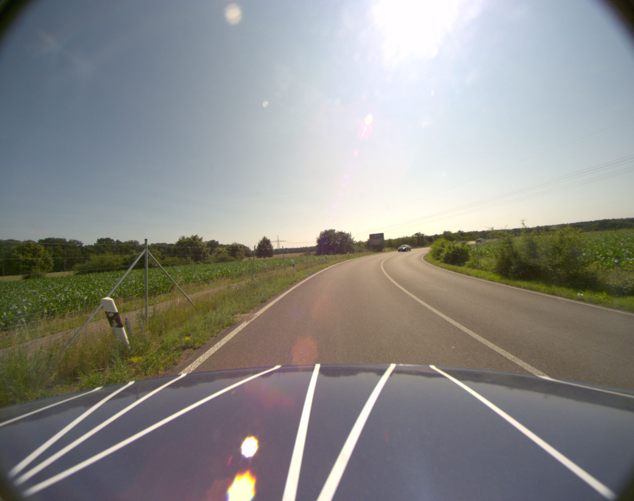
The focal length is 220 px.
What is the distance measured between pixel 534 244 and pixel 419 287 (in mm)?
5372

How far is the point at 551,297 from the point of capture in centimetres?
725

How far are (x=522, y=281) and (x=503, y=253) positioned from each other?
171cm

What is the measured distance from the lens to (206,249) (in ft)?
168

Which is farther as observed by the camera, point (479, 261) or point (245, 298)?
point (479, 261)

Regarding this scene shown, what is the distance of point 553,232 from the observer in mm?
8384

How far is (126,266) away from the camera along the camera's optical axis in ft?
134

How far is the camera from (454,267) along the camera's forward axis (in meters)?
15.1

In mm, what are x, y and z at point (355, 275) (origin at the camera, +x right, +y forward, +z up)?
(2351, 14047, -1387)

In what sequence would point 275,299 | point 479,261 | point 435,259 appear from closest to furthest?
1. point 275,299
2. point 479,261
3. point 435,259

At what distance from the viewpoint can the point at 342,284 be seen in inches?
414

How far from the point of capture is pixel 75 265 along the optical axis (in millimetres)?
38316

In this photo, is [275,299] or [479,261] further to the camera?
[479,261]

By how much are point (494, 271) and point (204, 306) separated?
14.2 meters

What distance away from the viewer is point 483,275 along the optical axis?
1232 cm

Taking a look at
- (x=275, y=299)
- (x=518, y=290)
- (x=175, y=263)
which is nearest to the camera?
(x=275, y=299)

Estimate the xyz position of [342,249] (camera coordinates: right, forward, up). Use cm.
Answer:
(840, 7753, 123)

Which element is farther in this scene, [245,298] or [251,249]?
[251,249]

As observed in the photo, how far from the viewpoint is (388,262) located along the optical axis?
23790 millimetres

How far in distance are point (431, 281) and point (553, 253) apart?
449 centimetres

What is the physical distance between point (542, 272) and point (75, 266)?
58.7 metres

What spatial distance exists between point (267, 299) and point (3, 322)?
8.51 meters

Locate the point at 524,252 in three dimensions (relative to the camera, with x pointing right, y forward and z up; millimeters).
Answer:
(9523, 10279, 40)
